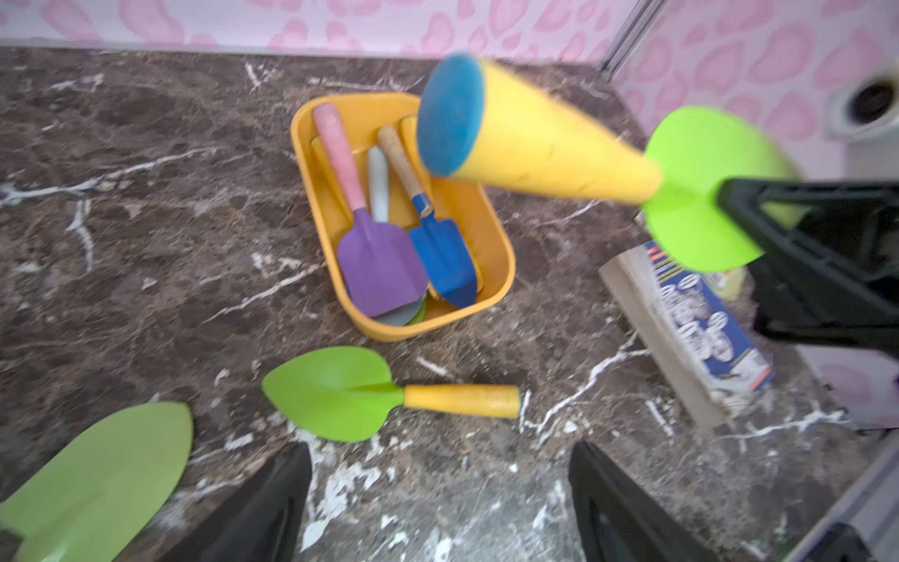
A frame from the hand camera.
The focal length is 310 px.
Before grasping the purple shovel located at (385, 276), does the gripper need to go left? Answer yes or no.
yes
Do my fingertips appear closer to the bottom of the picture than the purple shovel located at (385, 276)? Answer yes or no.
Yes.
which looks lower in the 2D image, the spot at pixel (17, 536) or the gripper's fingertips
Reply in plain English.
In the 2D image, the spot at pixel (17, 536) appears lower than the gripper's fingertips.
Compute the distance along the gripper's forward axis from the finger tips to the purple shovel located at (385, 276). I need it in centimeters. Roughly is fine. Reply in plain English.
The gripper's remaining advance to be level with the purple shovel located at (385, 276) is 20 centimeters.
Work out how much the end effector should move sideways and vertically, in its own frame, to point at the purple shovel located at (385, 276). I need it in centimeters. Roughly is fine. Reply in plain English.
The sideways and vertical offset from the gripper's axis to the purple shovel located at (385, 276) is 5 centimeters left and 4 centimeters down.
